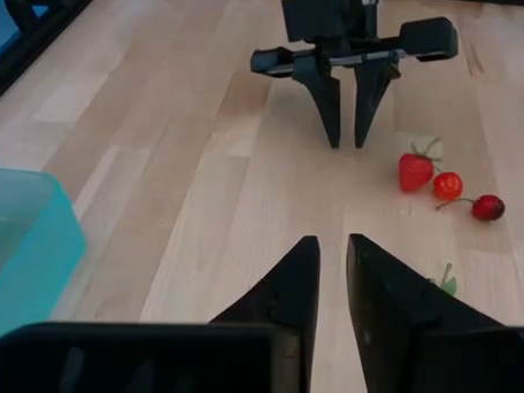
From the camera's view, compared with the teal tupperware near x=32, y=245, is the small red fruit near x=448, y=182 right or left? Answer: Right
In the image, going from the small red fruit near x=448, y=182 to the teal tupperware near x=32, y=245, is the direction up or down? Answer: Down
